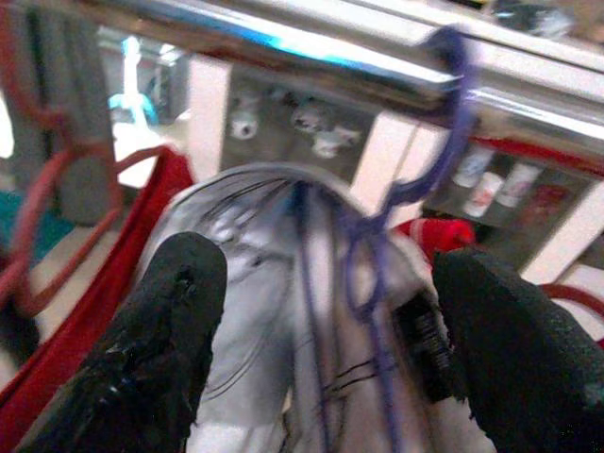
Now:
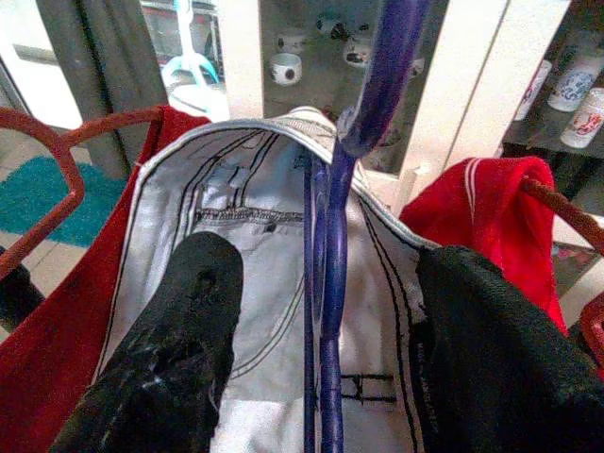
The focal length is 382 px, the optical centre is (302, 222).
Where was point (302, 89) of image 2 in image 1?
[254, 143]
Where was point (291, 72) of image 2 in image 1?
[247, 128]
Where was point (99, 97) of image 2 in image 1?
[39, 125]
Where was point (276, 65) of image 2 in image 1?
[234, 121]
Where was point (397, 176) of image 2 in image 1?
hidden
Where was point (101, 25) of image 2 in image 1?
[56, 57]
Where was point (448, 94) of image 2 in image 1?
[379, 164]
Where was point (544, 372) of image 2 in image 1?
on the gripper
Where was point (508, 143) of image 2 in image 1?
[423, 208]
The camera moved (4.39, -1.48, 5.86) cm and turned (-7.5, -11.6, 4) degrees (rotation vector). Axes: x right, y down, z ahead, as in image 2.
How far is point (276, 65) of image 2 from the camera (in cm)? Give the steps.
Match in image 1: (234, 121)
Lens distortion: small
Without the rotation = (234, 121) rotated by (7.5, 11.6, -4) degrees = (302, 70)
Disparity in x = 302 - 276 = 26 px
Pixels from centre = 302 - 302 = 0 px
Depth = (focal length * move right - pixels from centre * move ahead) / disparity = (382 * 4.39 - 0 * 5.86) / 26 = (1676.98 - 0) / 26 = 1676.98 / 26 = 64.5 cm
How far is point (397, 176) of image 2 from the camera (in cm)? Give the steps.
Match in image 1: hidden, so can't triangulate
Estimated depth ≈ 69.9 cm
